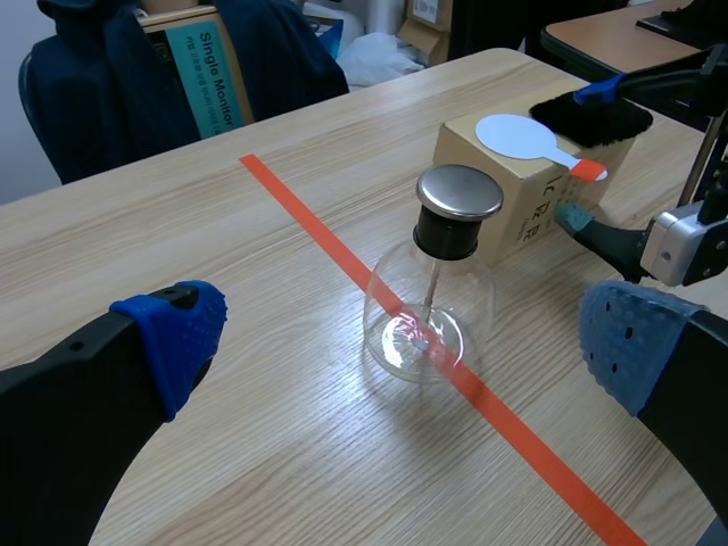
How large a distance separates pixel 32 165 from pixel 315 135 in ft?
3.11

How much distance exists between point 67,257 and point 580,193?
1.623 ft

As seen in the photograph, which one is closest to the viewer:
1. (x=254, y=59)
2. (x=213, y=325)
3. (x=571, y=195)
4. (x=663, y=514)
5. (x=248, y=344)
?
(x=213, y=325)

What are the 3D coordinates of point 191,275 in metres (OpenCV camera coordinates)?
(-0.159, -0.006, 0.402)

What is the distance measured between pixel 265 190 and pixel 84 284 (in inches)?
7.68

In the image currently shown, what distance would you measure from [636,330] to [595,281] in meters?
0.36

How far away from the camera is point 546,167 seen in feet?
1.18

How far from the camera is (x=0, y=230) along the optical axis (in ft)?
1.44

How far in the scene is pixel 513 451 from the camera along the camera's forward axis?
1.012 ft

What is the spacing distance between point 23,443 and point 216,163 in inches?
19.58

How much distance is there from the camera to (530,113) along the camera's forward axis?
40.6cm

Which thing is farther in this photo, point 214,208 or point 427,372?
point 214,208

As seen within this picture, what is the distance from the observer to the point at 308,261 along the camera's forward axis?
0.42 metres

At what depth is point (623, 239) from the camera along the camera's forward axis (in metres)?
0.34

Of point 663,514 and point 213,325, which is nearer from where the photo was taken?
point 213,325

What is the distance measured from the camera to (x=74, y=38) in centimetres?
53.0

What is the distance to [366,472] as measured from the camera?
0.30 meters

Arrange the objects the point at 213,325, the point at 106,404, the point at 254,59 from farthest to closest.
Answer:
1. the point at 254,59
2. the point at 213,325
3. the point at 106,404

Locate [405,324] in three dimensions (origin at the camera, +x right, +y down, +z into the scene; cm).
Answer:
(2.6, 2.9, 30.4)

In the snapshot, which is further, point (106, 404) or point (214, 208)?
point (214, 208)

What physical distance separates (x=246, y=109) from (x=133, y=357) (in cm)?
61.0

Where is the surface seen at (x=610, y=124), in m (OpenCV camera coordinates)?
(0.217, -0.141, 0.397)

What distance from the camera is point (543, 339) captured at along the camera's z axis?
0.37 m
